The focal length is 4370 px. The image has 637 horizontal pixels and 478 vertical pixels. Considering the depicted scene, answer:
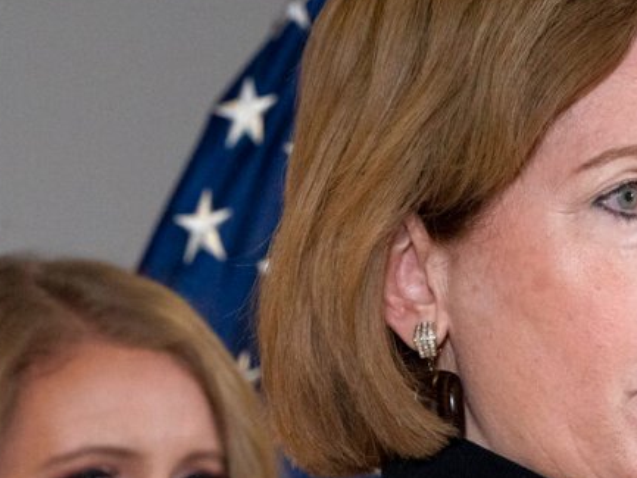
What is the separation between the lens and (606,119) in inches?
125

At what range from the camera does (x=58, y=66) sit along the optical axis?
790 centimetres

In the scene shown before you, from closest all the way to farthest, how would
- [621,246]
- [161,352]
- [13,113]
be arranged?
[621,246]
[161,352]
[13,113]

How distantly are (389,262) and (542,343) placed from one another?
217 mm

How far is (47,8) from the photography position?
7904 millimetres

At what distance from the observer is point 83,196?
794 centimetres

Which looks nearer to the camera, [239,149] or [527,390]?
[527,390]

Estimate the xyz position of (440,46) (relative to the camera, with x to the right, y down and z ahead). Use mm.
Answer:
(90, -142, 3226)

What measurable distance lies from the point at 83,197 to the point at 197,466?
153cm

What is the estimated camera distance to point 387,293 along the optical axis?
3.36 m

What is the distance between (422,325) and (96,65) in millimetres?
4656

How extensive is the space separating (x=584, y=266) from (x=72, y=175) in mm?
4817

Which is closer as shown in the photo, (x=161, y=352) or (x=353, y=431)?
(x=353, y=431)

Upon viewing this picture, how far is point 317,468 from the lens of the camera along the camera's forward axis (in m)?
3.54

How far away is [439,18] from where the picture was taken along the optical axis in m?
3.25

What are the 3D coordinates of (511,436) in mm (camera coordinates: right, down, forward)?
(144, 147, 3255)

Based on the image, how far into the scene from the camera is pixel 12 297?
673 centimetres

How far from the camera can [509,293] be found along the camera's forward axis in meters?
3.20

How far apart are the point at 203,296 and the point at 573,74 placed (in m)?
4.27

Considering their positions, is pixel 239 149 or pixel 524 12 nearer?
pixel 524 12

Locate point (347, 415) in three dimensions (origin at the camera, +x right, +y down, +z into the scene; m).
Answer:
(0.02, 0.14, 3.43)

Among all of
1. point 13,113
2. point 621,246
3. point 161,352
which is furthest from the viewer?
point 13,113

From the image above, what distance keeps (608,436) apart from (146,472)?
3.22m
